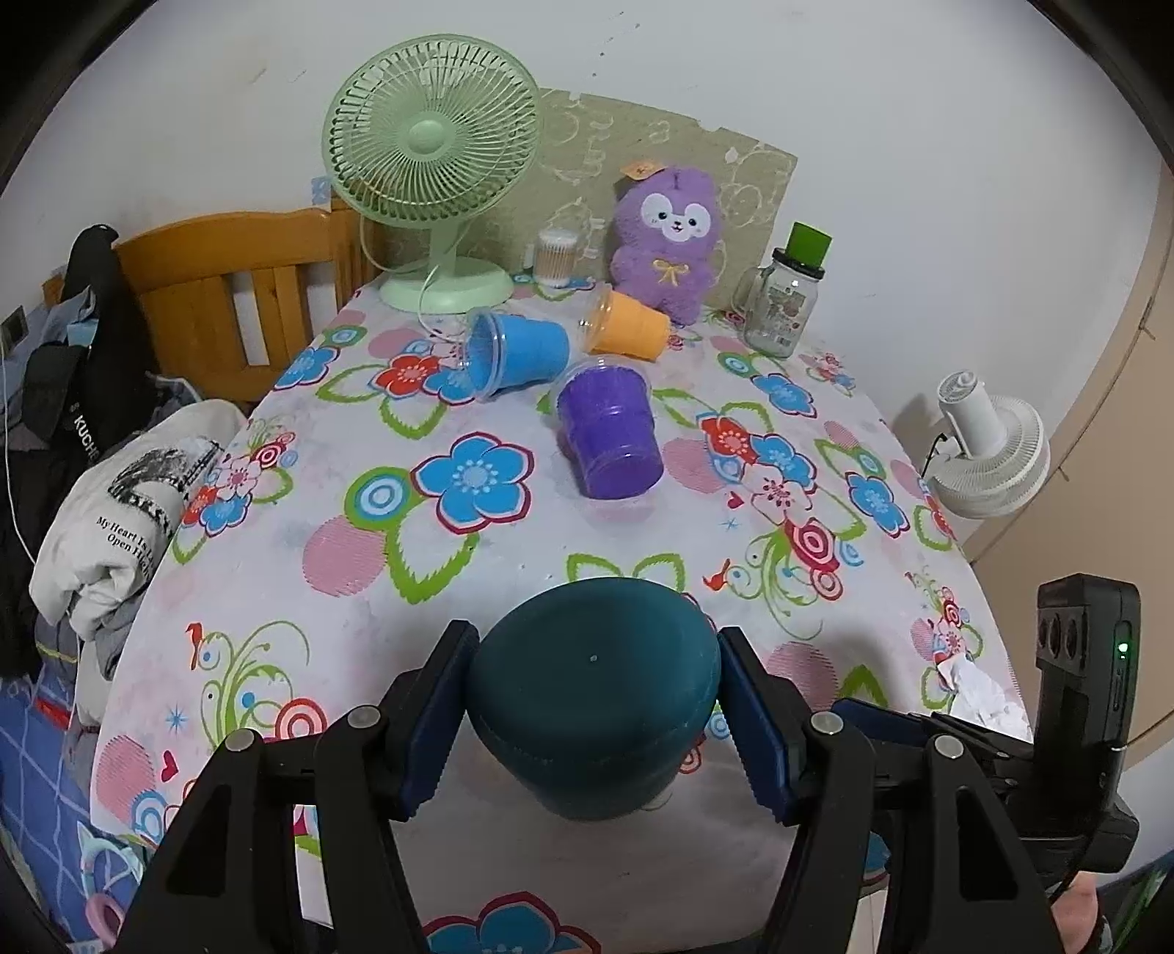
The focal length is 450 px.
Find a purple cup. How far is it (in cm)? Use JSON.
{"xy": [601, 398], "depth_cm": 29.5}
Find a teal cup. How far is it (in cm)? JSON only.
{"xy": [593, 687], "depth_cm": 9.2}
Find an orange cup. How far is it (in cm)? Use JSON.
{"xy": [617, 326], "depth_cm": 41.8}
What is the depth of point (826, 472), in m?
0.398
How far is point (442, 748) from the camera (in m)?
0.082
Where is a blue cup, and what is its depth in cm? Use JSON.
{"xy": [507, 349], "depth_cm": 33.3}
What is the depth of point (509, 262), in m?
0.587
